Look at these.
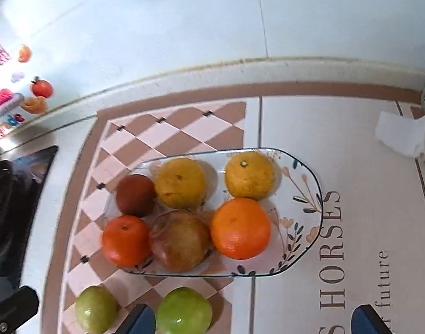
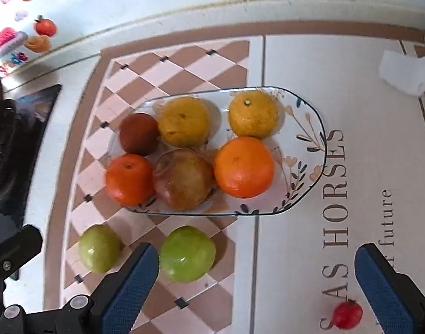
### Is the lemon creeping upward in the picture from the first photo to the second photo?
yes

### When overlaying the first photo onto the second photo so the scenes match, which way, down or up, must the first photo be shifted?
up

